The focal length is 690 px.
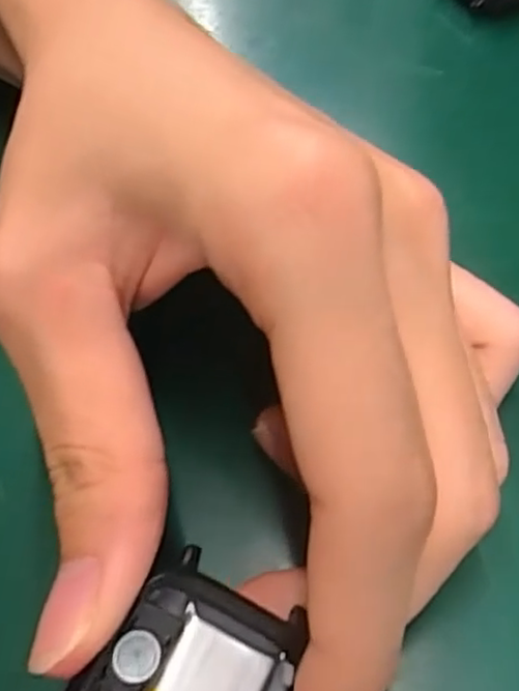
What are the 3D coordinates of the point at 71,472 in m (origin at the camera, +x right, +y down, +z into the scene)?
(-0.030, 0.020, 0.116)

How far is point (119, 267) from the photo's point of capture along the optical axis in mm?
126

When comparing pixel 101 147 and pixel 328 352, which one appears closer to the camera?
pixel 328 352

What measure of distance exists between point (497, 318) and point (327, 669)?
7.9cm

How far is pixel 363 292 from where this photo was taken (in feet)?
0.327

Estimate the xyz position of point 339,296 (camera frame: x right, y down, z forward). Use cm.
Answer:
(1.2, -0.7, 9.9)

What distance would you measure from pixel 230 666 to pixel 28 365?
6.1 cm

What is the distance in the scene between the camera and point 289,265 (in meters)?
0.100

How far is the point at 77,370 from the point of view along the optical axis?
11.9 centimetres

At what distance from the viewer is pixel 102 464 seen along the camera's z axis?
114mm

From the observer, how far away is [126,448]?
0.378ft

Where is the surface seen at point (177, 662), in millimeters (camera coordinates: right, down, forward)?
(-13, 51, 115)

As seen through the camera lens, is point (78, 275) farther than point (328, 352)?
Yes

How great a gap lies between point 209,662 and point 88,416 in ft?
0.146

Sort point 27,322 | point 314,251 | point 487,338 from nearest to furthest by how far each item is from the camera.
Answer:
1. point 314,251
2. point 27,322
3. point 487,338

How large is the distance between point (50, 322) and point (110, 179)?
2.7 centimetres

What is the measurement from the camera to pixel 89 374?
0.119 metres

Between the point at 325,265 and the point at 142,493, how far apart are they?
0.047 m

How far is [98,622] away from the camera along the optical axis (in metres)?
0.106

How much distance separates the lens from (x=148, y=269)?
12.6cm

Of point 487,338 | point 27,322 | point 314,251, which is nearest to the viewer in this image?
point 314,251

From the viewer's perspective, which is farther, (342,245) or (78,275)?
(78,275)
